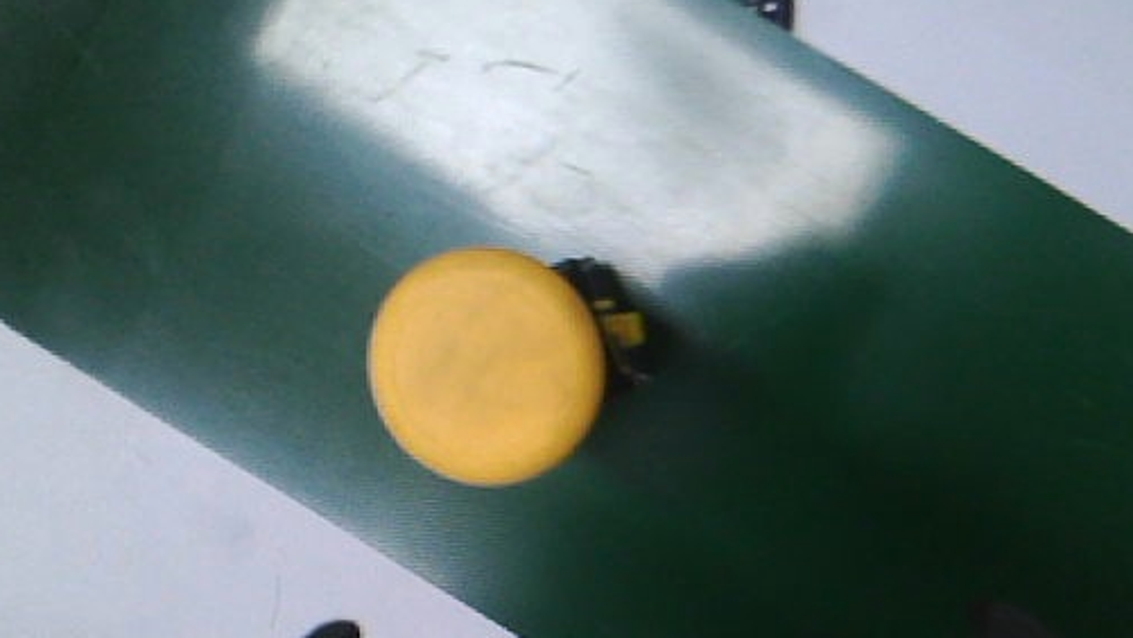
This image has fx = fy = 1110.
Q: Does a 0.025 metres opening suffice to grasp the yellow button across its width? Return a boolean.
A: False
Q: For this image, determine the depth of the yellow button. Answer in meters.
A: 0.175 metres.
